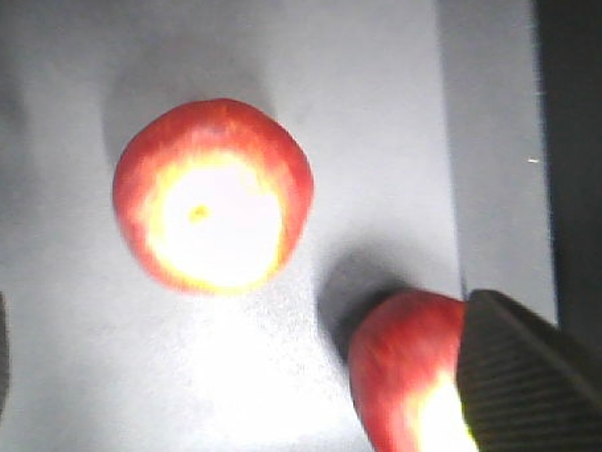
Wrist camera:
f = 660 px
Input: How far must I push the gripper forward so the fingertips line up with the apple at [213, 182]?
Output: Something like 3.9 inches.
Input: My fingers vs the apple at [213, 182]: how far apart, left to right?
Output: 0.2 inches left.
